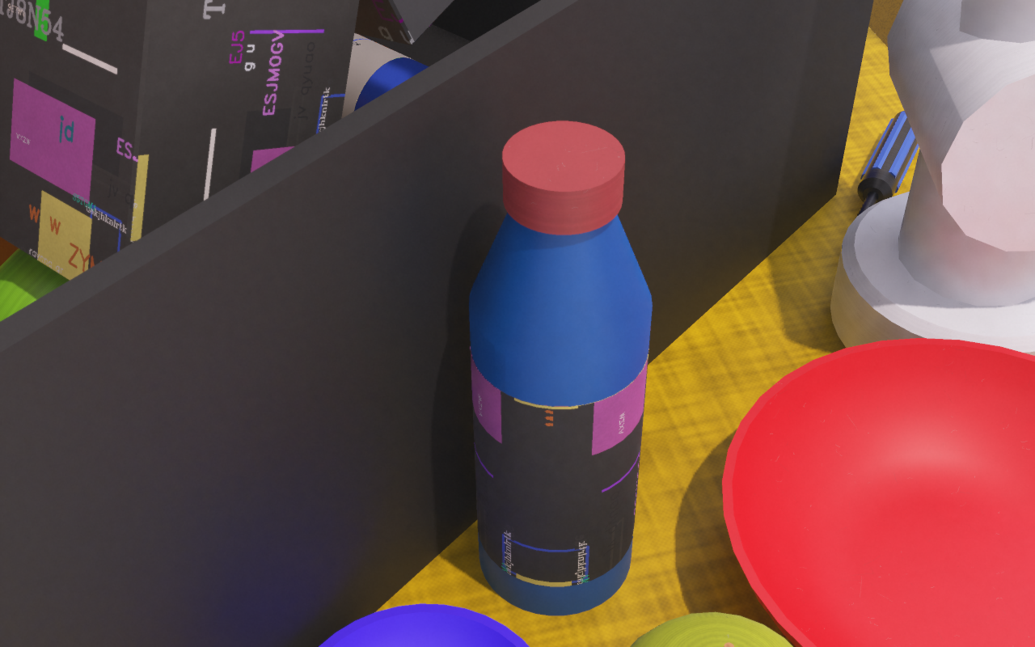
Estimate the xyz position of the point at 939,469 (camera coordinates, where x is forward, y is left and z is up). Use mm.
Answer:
(444, -142, -49)

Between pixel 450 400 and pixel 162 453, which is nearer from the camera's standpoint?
pixel 162 453

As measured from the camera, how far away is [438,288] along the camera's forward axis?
35.7 centimetres

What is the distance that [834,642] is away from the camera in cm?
38.9

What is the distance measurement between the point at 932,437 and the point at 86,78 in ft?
0.966

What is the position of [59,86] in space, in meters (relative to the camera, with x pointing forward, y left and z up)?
(0.317, 0.110, 0.057)

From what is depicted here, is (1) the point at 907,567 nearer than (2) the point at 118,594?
No

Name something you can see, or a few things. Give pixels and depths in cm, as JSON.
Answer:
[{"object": "bottle", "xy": [559, 374], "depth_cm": 33.8}]

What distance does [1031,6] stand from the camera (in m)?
0.390

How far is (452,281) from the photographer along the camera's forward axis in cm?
36.1

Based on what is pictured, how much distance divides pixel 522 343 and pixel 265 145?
82 mm

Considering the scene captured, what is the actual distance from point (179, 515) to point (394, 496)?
87 mm

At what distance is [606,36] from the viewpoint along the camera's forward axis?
368 millimetres

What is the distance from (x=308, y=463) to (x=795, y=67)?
9.48 inches

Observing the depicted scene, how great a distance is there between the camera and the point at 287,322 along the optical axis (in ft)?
1.025

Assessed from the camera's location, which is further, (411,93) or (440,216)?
(440,216)

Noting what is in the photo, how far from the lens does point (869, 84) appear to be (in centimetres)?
63.3

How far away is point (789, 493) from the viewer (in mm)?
427
